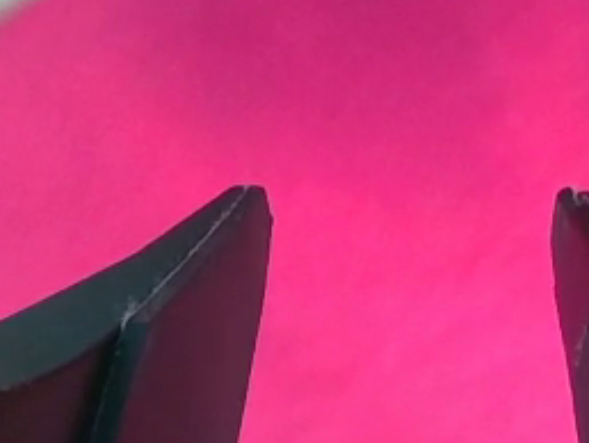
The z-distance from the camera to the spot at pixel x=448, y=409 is 23 centimeters.
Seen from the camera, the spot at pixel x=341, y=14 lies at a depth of 17 centimeters.
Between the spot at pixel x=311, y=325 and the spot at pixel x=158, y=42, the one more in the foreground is the spot at pixel x=158, y=42.
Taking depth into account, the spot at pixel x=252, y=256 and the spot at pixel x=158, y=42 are 6 centimeters apart.
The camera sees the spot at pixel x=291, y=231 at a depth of 20 centimeters.
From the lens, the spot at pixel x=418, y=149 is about 19 centimeters away.
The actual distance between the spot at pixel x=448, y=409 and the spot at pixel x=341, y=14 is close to 11 centimeters.
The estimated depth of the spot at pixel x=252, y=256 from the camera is 15 centimeters.
